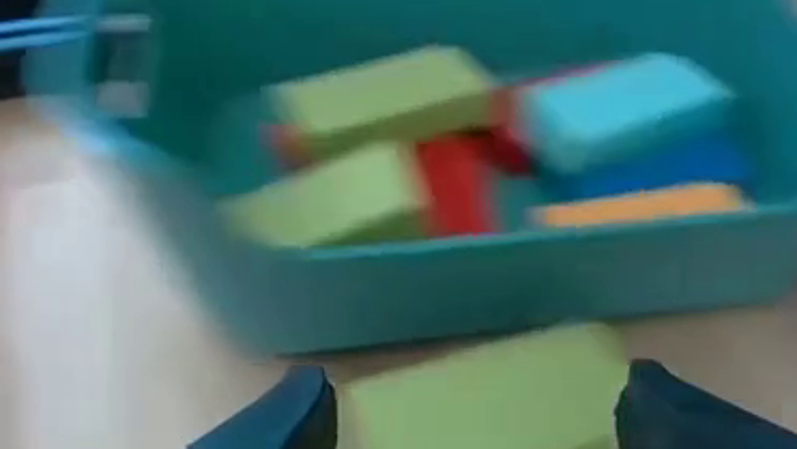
1. In this picture, how far from the camera is the blue block at (606, 112)?
221 mm
2. how long is the blue block at (606, 112)
65 mm
3. Any idea how far the blue block at (606, 112) is from the light green block at (482, 422)?
122 mm
